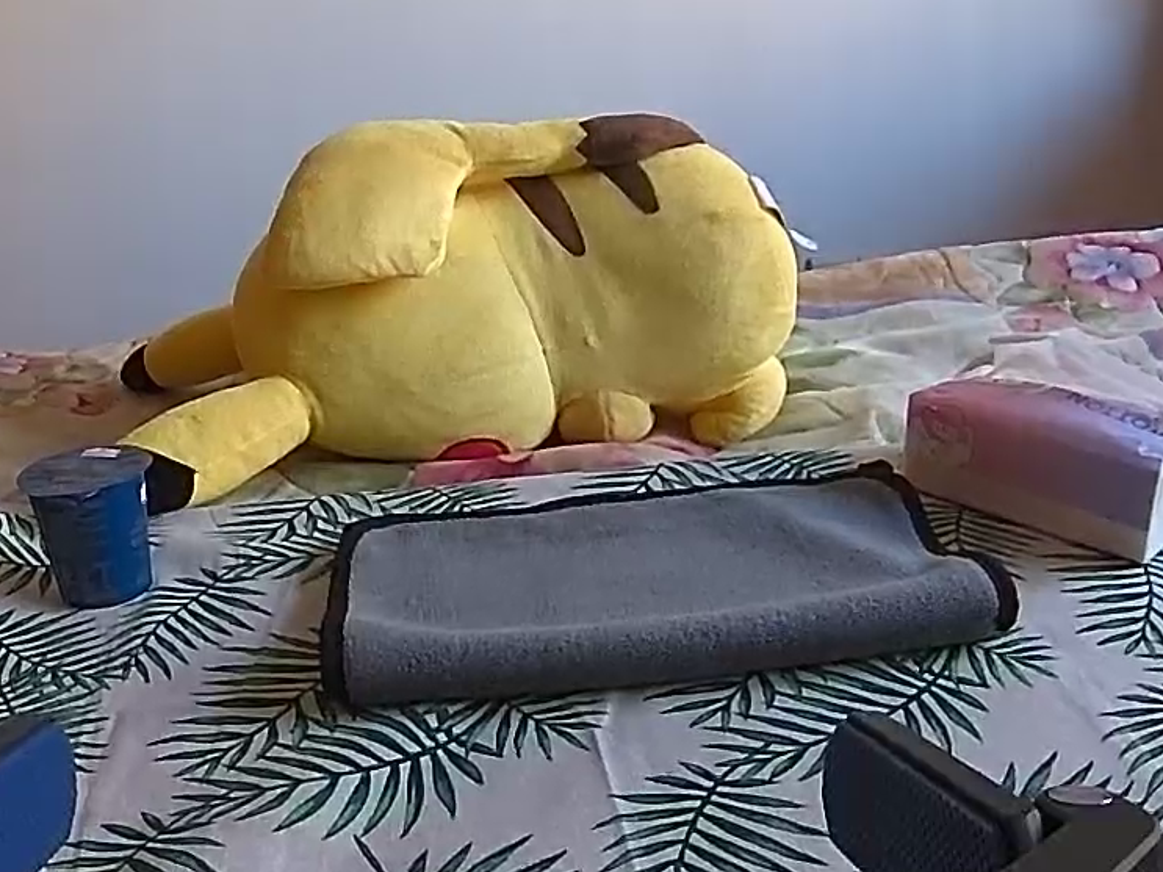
the blue cup real width: 5.4 centimeters
the blue cup real-world length: 7.9 centimeters
est. distance the yellow plush toy near 442,284 to the grey towel near 720,581: 29.9 centimeters
